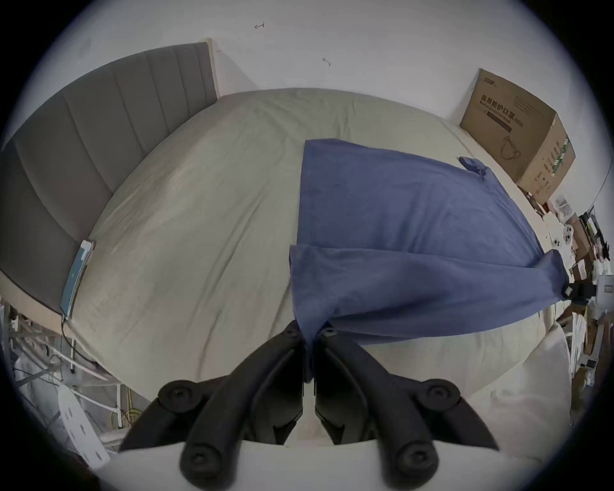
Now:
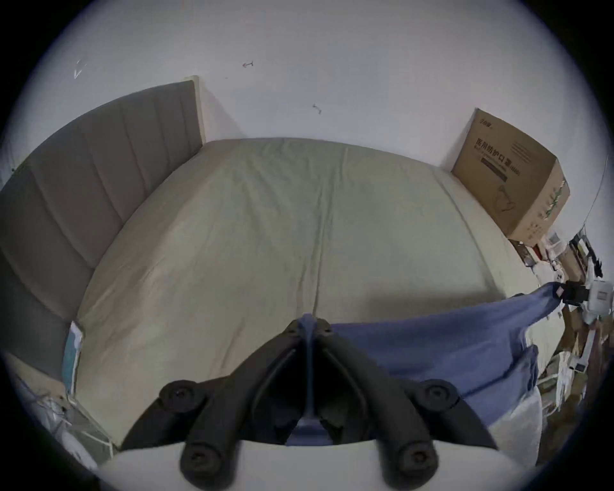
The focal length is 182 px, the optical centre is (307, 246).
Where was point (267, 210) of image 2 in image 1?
[290, 124]
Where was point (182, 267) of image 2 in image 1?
[211, 161]
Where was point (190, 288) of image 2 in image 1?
[219, 171]
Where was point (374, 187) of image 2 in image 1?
[385, 118]
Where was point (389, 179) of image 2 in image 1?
[398, 116]
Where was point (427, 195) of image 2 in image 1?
[435, 132]
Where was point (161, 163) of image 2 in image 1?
[182, 108]
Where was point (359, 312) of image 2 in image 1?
[383, 183]
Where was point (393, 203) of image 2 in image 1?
[404, 129]
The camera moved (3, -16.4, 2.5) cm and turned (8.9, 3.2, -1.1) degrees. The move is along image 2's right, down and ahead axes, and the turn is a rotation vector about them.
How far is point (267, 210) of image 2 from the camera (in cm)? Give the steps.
In image 1: (290, 124)
Lens distortion: too large to triangulate
Estimated depth: about 41.1 cm
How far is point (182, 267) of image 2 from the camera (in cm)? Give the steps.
In image 1: (211, 161)
Lens distortion: too large to triangulate
Estimated depth: about 28.9 cm
